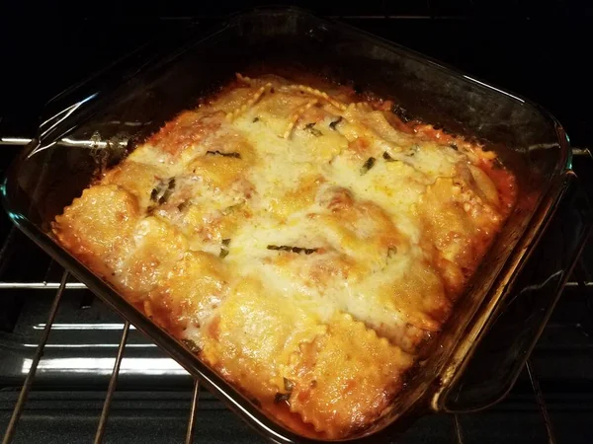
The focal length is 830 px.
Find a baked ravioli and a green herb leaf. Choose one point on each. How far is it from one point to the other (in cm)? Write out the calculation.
Baked ravioli: at (294, 241), depth ≈ 45.4 cm
Green herb leaf: at (292, 249), depth ≈ 44.8 cm
Difference across the image ≈ 0.4 cm
Depth difference = 45.4 − 44.8 = 0.6 cm
Straight-line distance = √(difference across the image² + depth difference²) = √(0.4² + 0.6²) = 0.7 cm
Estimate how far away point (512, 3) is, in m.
0.50
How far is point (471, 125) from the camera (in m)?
0.51
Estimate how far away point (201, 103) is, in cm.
54.1
